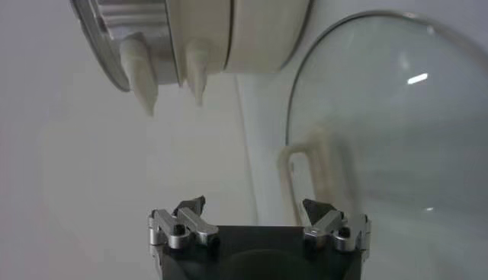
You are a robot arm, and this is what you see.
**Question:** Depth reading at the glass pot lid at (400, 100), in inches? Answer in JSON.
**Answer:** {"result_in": 7.2}

